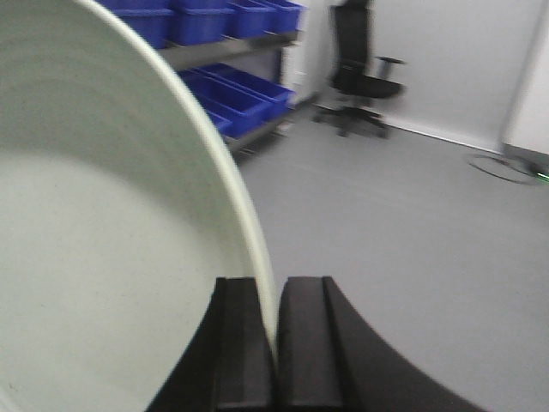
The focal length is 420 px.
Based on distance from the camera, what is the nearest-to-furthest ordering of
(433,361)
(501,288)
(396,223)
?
(433,361) → (501,288) → (396,223)

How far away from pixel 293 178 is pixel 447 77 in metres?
1.47

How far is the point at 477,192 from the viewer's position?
8.316 feet

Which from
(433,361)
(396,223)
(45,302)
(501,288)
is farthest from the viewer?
(396,223)

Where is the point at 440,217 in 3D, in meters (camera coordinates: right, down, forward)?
(0.870, 0.130, 2.235)

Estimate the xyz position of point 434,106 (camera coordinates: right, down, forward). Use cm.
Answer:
(119.6, -64.9, 319.0)

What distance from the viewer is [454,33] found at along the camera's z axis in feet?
9.75

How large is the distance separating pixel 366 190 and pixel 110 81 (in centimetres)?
238.9

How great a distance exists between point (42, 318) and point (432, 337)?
1534 millimetres

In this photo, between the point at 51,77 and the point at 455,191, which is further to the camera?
the point at 455,191

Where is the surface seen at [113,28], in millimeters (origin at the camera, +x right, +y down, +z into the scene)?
(-43, -44, 116)

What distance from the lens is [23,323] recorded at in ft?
0.55

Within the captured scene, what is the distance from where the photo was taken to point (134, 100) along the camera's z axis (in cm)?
12.8

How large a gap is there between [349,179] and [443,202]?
53.7 cm

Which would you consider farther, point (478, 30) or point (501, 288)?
point (478, 30)

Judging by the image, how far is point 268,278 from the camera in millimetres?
106

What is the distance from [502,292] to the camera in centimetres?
173.0

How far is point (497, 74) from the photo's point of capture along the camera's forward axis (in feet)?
9.63

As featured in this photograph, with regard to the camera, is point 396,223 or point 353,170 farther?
point 353,170

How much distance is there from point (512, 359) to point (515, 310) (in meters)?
0.28

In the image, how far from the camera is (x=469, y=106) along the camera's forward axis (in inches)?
121.33

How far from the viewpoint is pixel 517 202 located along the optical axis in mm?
2455

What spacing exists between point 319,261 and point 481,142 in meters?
1.97
